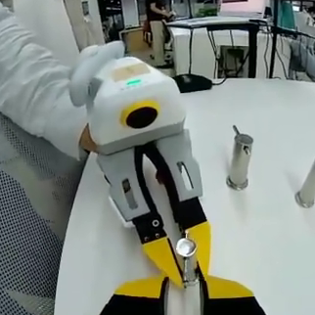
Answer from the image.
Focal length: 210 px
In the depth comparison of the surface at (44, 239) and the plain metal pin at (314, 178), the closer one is the plain metal pin at (314, 178).
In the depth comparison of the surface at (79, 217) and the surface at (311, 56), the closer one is the surface at (79, 217).
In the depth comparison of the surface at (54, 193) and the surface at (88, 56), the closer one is the surface at (88, 56).
